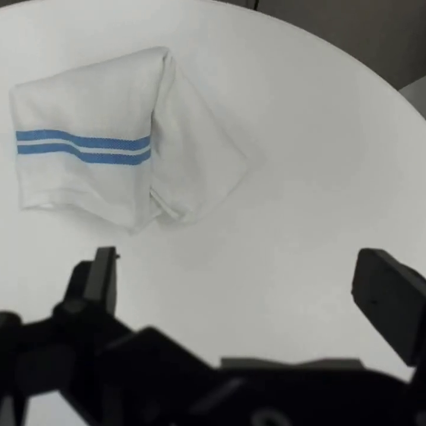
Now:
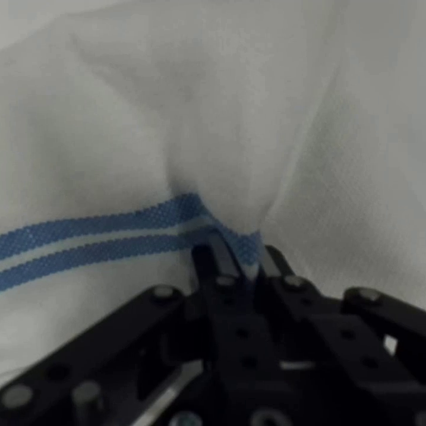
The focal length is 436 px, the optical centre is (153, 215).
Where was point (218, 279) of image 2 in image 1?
on the gripper
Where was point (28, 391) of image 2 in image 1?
on the gripper
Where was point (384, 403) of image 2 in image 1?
on the gripper
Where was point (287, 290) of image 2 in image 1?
on the gripper
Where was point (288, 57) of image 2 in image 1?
[226, 58]
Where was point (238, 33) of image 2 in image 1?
[207, 52]
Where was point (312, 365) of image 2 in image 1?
on the gripper
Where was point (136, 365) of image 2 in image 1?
on the gripper
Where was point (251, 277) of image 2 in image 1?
on the gripper
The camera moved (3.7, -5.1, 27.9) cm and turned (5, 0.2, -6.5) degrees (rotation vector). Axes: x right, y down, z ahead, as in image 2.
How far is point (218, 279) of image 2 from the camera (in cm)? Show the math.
In image 1: it moves with the camera, so can't triangulate
Depth by eye ~ 13.1 cm
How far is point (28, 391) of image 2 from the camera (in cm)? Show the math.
In image 1: it moves with the camera, so can't triangulate
Depth by eye ~ 8.5 cm
